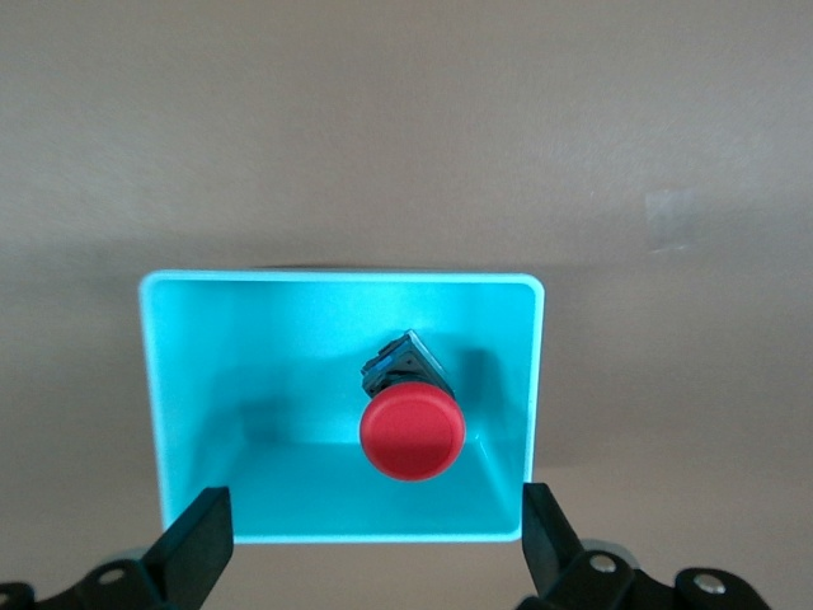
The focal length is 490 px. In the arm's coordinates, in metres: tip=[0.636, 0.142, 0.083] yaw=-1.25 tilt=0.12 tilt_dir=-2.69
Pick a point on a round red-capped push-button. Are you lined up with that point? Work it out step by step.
Round red-capped push-button: at (409, 433)
Spot straight below the gripper: (381, 472)
Error right in the image ≈ 0.010 m
Error up in the image ≈ 0.016 m
Image right, in the arm's axes = (cos(yaw), sin(yaw)) = (cos(-1.25), sin(-1.25)) = (0.315, -0.949)
Image up, in the arm's axes = (-sin(yaw), cos(yaw)) = (0.949, 0.315)
Move = error right × image right + error up × image up = 0.010 × (0.315, -0.949) + 0.016 × (0.949, 0.315) = (0.018, -0.004) m
Target = tip + move = (0.636, 0.142) + (0.018, -0.004) = (0.654, 0.138) m
Distance to move = √(0.018² + (-0.004)²) = 0.018 m
Lined up (within 0.02 m)? 0.018 < 0.02, so yes
